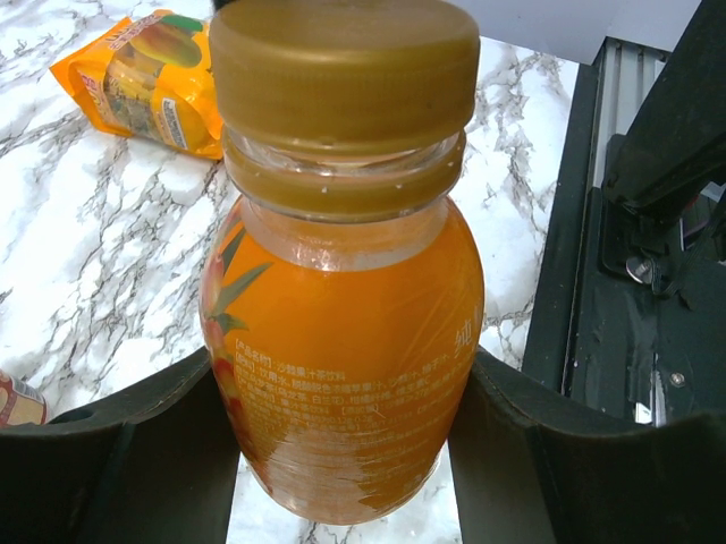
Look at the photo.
Which one is more distant from the lens: the orange juice bottle located at (x=342, y=363) or the surface at (x=572, y=262)?
=> surface at (x=572, y=262)
How far back from the lens is the surface at (x=528, y=292) in m?
=> 0.369
How much farther from the camera is the surface at (x=428, y=240) than the surface at (x=345, y=117) in m?
=> 0.022
How far is the surface at (x=53, y=127) from where the picture was taken in m?
=> 0.430
Find the distance between the surface at (x=479, y=185) and the camera. (in m)
=> 0.434
